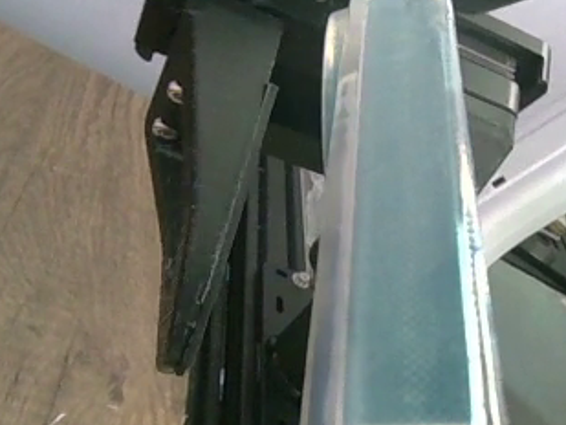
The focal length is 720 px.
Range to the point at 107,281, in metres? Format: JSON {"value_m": 0.501}
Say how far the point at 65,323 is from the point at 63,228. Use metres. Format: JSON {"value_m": 0.078}
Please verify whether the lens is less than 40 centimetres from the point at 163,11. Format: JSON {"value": true}
